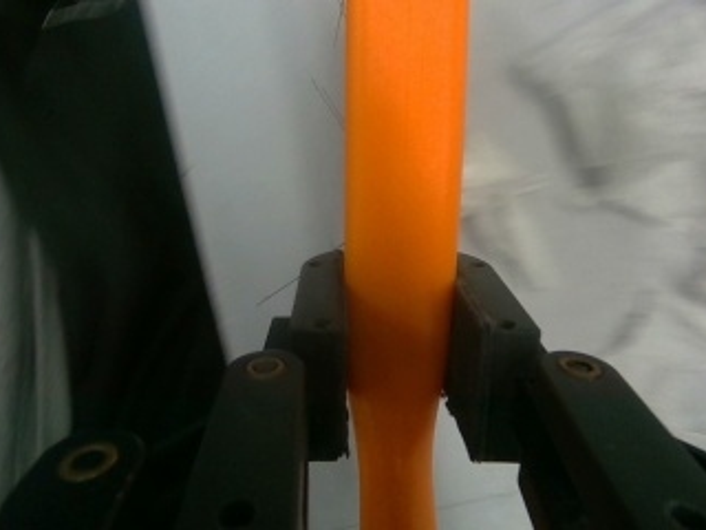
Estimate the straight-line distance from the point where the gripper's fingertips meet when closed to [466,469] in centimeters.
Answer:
9.9

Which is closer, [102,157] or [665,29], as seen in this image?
[665,29]

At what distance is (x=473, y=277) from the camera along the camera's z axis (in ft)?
0.312

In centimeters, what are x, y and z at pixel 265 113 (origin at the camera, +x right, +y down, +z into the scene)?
(-3.6, -6.3, 19.8)

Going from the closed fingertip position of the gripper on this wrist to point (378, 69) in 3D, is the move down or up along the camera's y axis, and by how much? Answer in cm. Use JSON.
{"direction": "up", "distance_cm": 4.0}

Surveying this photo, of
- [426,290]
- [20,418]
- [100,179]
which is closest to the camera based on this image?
[426,290]

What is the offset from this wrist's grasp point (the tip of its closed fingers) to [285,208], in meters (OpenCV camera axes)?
(-0.035, -0.029, 0.081)

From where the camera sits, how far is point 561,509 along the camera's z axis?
0.065 m

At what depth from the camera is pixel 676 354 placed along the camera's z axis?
16.8 cm

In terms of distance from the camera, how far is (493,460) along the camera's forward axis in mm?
80

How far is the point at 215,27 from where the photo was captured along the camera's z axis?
8.04 inches

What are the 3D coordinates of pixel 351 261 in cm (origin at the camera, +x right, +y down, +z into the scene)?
(0.0, -0.1, 9.1)

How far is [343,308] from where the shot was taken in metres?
0.086

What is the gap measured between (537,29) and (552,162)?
0.172 ft

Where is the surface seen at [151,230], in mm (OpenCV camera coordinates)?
(-122, -21, 288)

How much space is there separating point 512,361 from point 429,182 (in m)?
0.033

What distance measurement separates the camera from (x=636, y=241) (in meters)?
0.174

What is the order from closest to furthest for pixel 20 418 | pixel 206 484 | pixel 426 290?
pixel 206 484 < pixel 426 290 < pixel 20 418

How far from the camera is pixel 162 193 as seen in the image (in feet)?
0.945

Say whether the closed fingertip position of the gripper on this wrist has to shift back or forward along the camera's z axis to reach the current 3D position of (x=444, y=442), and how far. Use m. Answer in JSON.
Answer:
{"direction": "forward", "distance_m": 0.065}

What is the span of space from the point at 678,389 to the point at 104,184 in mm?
303

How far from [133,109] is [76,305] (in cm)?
12.4

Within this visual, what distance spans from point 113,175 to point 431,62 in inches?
10.26

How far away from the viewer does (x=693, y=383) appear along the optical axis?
167 millimetres

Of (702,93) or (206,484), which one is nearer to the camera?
(206,484)

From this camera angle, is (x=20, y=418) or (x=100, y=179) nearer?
(x=20, y=418)

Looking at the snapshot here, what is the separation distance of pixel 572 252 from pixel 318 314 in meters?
0.129
